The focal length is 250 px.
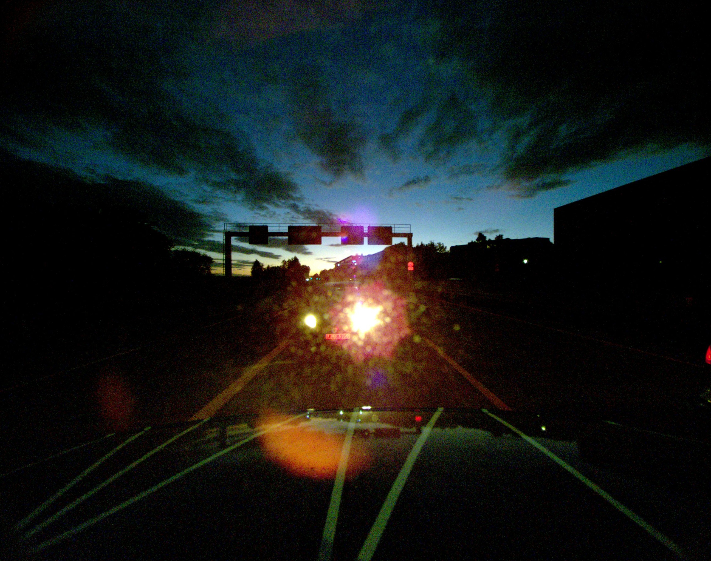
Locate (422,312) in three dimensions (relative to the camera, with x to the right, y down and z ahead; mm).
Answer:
(3035, 1351, 11611)

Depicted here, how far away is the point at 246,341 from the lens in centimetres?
714

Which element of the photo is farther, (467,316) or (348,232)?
(348,232)

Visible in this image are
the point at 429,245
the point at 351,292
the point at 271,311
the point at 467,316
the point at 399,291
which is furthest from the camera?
the point at 429,245

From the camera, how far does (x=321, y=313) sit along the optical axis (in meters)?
5.57

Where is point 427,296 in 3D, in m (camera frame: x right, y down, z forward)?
(5.56, 1.05, 19.76)

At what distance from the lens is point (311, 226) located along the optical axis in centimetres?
3004

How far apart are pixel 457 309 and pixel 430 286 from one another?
7393 millimetres

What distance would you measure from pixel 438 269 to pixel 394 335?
52.1m

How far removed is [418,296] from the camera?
65.0 ft

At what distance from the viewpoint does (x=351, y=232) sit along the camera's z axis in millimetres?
29372

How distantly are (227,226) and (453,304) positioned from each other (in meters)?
26.2

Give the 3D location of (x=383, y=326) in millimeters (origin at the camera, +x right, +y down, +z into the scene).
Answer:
(932, 1498, 8623)

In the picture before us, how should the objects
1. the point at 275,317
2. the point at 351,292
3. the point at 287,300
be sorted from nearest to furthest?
the point at 351,292, the point at 275,317, the point at 287,300

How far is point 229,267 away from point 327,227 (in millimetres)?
12202

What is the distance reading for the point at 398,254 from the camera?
71433mm

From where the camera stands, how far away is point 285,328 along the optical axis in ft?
29.1

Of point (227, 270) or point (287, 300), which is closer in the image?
point (287, 300)

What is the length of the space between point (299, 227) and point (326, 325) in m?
26.1

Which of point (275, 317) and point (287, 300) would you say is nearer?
point (275, 317)

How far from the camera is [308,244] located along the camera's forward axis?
30.1 meters

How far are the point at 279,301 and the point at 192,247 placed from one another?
40.2ft

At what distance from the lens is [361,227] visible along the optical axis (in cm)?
3032
